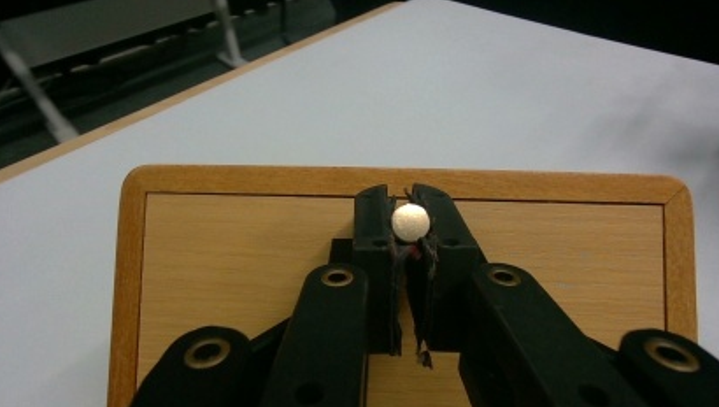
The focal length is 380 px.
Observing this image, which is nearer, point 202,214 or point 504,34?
point 202,214

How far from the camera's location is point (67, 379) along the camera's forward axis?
7.56 inches

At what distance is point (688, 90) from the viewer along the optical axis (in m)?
0.373

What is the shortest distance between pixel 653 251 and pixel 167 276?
0.138 m

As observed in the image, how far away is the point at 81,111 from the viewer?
5.144 ft

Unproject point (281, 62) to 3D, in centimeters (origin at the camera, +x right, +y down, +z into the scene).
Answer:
(-8.9, -16.2, 43.7)

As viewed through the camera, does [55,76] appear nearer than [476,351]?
No

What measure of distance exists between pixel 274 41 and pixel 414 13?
1585 mm

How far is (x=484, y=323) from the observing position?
0.211ft

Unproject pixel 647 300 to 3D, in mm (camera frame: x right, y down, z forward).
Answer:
(76, 26, 99)

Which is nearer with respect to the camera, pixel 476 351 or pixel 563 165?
pixel 476 351

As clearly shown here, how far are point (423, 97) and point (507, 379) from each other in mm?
348

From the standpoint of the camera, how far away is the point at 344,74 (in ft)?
1.356

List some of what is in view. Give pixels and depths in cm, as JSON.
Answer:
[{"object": "small white knob", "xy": [409, 221], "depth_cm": 8.1}]

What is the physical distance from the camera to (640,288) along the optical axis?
10.0 centimetres

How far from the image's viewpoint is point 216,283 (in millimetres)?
115

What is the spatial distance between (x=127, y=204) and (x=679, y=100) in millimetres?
461

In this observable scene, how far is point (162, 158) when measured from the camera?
1.046 feet
